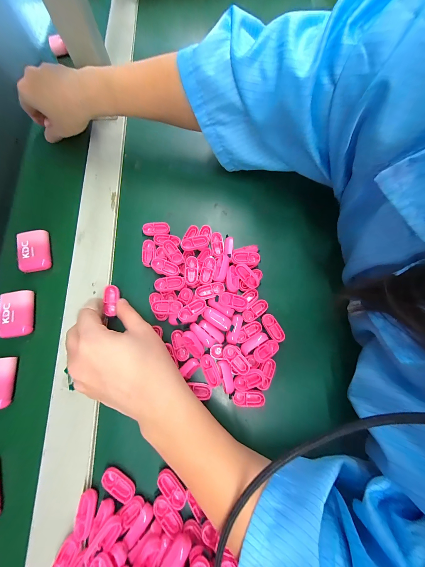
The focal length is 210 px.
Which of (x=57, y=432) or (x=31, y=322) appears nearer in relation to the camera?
(x=57, y=432)

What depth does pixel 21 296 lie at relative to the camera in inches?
9.79

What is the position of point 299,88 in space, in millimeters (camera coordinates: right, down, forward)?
(75, -168, 182)

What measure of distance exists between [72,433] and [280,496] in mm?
212

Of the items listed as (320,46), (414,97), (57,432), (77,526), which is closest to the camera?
(414,97)

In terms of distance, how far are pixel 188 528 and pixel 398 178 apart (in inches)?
13.18

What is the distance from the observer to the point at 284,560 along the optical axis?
0.13m

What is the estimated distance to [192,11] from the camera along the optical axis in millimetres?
457

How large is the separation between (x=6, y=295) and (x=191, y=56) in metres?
0.33

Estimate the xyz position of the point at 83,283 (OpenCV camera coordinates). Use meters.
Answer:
(-0.159, -0.001, 0.261)

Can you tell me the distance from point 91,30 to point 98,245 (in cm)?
26.8

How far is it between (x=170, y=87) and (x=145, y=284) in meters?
0.23

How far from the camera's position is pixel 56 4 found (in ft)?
0.77

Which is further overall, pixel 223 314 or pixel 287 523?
pixel 223 314

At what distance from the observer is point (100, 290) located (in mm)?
260

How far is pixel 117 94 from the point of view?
0.773ft

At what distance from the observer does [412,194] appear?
0.15m

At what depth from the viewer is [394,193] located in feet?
0.51

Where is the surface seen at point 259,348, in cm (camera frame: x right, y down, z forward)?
(5.1, 7.1, 23.1)

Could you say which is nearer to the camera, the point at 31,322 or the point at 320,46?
the point at 320,46

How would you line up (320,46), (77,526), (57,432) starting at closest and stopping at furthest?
(320,46) → (77,526) → (57,432)

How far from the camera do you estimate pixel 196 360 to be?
0.768ft

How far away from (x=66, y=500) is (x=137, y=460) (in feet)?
0.24
